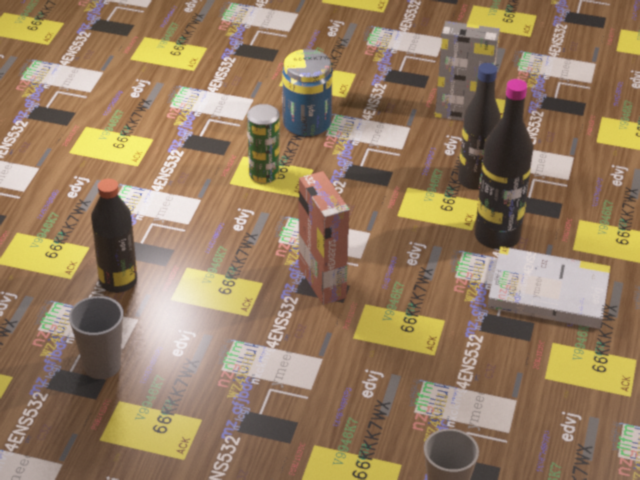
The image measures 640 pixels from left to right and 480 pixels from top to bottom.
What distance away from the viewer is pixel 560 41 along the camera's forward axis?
2.774 meters

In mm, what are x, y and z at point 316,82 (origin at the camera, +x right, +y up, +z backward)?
(-6, 270, -2466)

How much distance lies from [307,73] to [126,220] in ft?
1.553

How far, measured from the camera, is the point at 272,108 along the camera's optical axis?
7.812ft

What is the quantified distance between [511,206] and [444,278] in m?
0.155

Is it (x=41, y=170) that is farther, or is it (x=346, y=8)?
(x=346, y=8)

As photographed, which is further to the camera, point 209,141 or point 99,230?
point 209,141

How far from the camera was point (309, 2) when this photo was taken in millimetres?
2862

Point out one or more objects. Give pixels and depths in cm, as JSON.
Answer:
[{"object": "cup", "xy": [98, 335], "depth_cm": 203.4}, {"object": "jar", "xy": [307, 92], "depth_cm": 247.2}]

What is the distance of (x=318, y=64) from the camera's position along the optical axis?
2478mm

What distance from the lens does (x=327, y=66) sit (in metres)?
2.474

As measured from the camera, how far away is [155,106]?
2.602 meters

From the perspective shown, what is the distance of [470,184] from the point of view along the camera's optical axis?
2.436 meters

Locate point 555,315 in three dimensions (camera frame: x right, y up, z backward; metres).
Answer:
(0.361, -0.116, -2.207)

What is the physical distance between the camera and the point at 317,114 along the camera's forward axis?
250.8cm

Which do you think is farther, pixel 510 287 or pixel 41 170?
pixel 41 170

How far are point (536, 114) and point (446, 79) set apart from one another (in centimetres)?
19.1

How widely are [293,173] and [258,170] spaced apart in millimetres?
73
